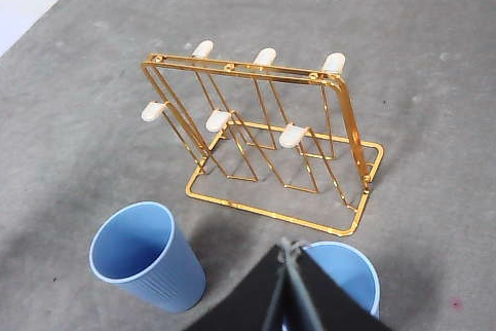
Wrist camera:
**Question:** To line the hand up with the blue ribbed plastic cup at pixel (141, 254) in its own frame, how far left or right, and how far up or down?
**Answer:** 15.9 cm to the left, 19.3 cm down

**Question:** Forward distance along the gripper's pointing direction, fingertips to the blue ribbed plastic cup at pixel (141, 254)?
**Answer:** approximately 31.8 cm

